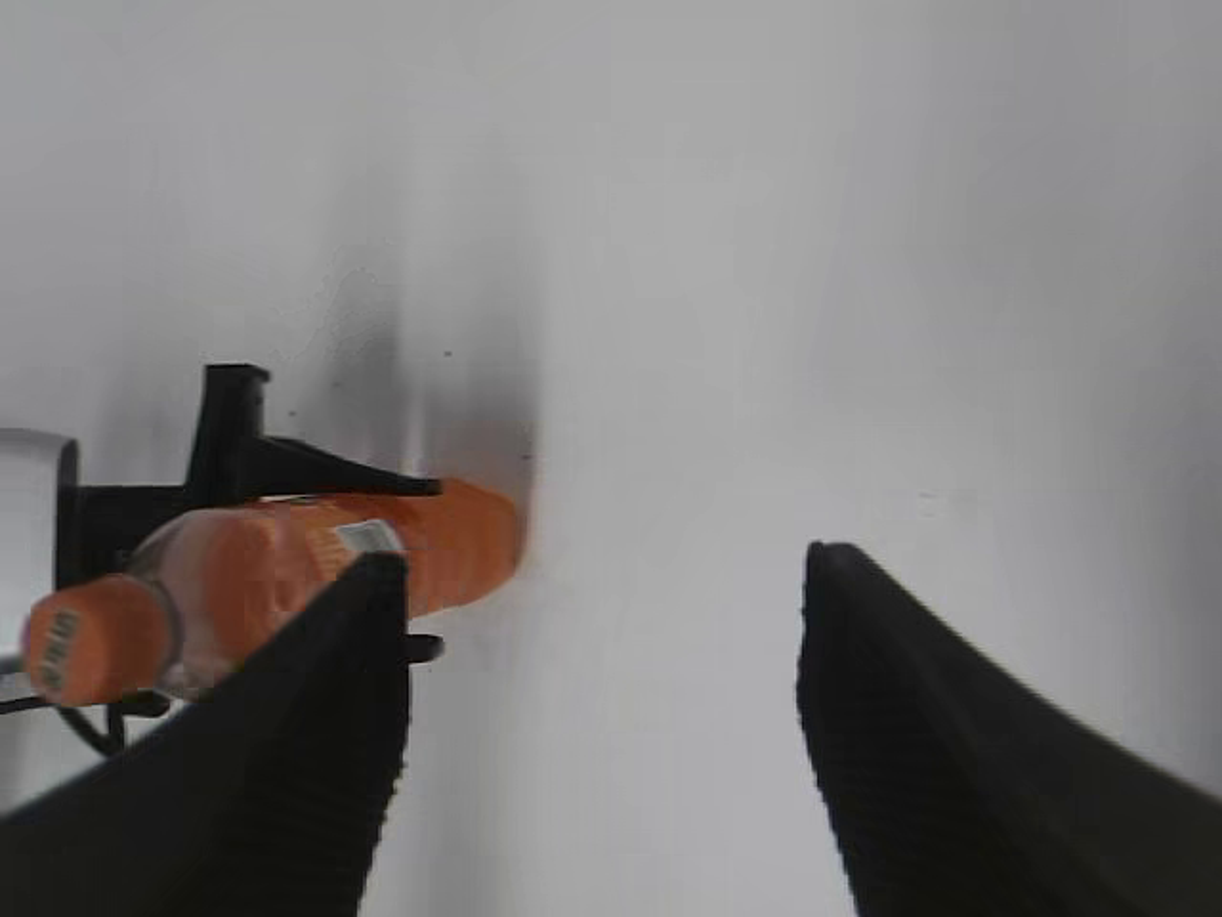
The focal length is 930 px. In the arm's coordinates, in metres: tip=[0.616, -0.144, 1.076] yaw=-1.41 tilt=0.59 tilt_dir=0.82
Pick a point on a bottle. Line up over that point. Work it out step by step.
Bottle: at (323, 556)
Where the gripper would land: (855, 500)
Error right in the image ≈ -0.144 m
Error up in the image ≈ -0.011 m
Image right, in the arm's axes = (cos(yaw), sin(yaw)) = (cos(-1.41), sin(-1.41)) = (0.160, -0.987)
Image up, in the arm's axes = (-sin(yaw), cos(yaw)) = (0.987, 0.160)
Move = error right · image right + error up · image up = -0.144 · (0.160, -0.987) + (-0.011) · (0.987, 0.160) = (-0.034, 0.140) m
Goal = tip + move = (0.616, -0.144) + (-0.034, 0.140) = (0.582, -0.004) m
Distance to move = √((-0.034)² + 0.140²) = 0.144 m
Lined up before moving (within 0.02 m)? 0.144 ≥ 0.02, so no
